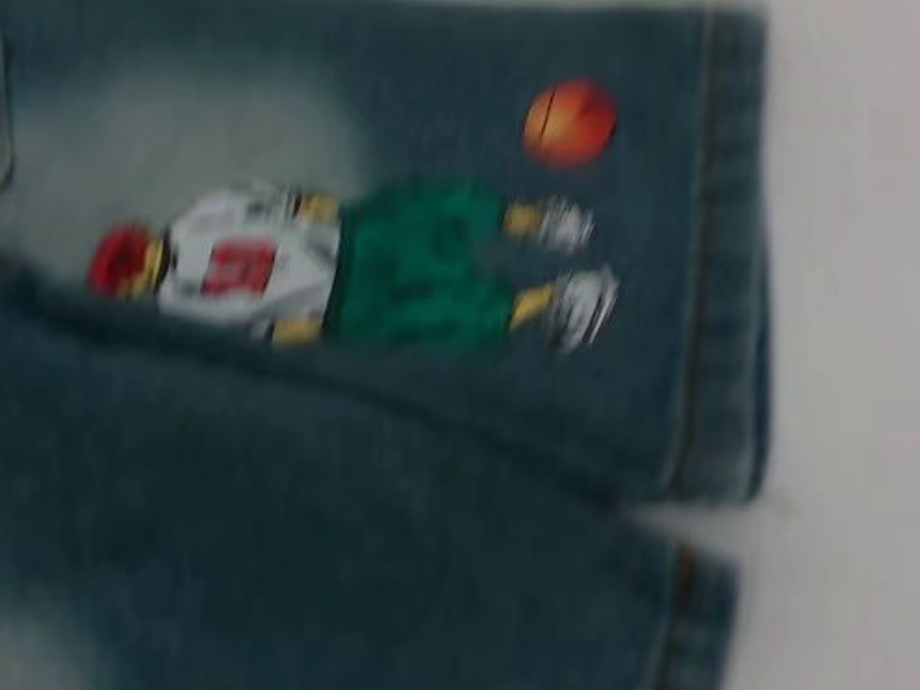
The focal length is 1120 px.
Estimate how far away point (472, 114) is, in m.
0.346
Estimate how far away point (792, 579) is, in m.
0.270
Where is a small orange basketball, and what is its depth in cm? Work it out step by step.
Location: (572, 115)
Edge pixels: (525, 123), (614, 123)
Apparent span = 614 − 525 = 89 px
Actual span ≈ 2.6 cm
Distance = focal length × actual span / apparent span = 1120 × 2.6 / 89 = 32.7 cm
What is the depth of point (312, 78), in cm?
36.2
